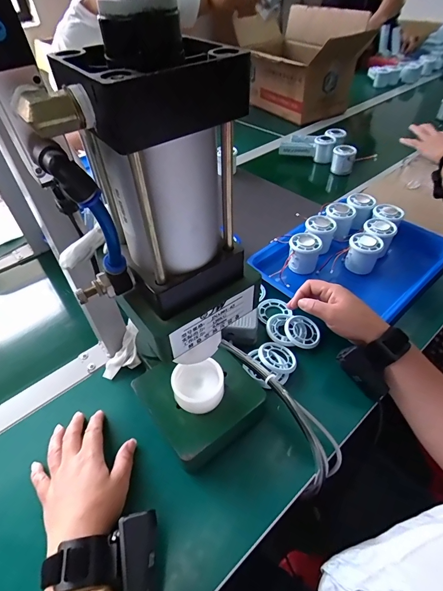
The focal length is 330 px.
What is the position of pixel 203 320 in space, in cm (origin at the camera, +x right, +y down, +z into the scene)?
(-1.3, 1.8, 23.6)

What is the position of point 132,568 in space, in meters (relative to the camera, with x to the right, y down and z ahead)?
(-0.078, 0.238, 0.286)

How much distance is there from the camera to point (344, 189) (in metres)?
0.98

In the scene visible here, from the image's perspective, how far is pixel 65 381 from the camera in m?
0.47

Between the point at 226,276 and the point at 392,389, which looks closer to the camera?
the point at 226,276

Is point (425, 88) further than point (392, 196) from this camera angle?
Yes

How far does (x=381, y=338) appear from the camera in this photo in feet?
1.40

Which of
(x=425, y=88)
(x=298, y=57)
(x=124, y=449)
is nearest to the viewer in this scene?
(x=124, y=449)

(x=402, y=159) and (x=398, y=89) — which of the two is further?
(x=398, y=89)

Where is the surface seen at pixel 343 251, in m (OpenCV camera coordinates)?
(0.231, -0.083, 0.622)

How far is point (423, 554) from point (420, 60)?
2.58 m

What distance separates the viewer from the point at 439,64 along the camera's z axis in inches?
83.07

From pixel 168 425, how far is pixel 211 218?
10.19 inches

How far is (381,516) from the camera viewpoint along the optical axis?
512mm

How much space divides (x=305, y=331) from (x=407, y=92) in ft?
6.63

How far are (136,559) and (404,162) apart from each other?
1.05 meters

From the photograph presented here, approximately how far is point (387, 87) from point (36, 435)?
211.5 centimetres

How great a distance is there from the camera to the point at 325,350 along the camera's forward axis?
1.624 ft

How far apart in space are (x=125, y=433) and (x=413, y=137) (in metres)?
0.87

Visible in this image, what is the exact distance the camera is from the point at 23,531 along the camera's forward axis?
0.34 metres

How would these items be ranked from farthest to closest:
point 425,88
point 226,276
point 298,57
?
1. point 425,88
2. point 298,57
3. point 226,276

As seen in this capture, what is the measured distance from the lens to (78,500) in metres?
0.31

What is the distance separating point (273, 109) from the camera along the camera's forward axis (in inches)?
48.66
